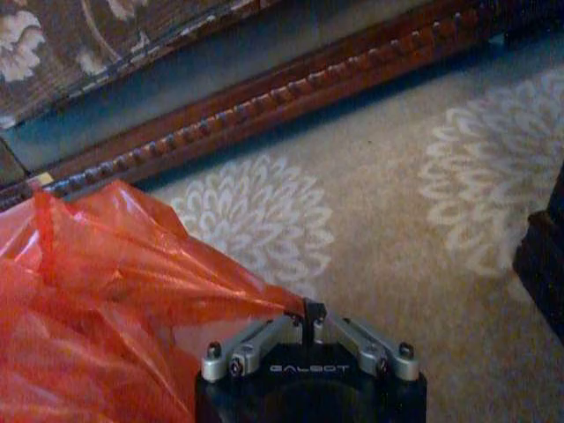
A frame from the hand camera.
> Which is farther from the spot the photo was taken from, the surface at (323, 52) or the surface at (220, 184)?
the surface at (220, 184)
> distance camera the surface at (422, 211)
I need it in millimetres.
about 467mm
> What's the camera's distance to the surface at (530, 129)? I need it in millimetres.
about 492mm
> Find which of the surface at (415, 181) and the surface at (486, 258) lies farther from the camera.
the surface at (415, 181)
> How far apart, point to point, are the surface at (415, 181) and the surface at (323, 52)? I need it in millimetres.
about 251mm
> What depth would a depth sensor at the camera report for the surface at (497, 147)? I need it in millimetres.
about 493mm
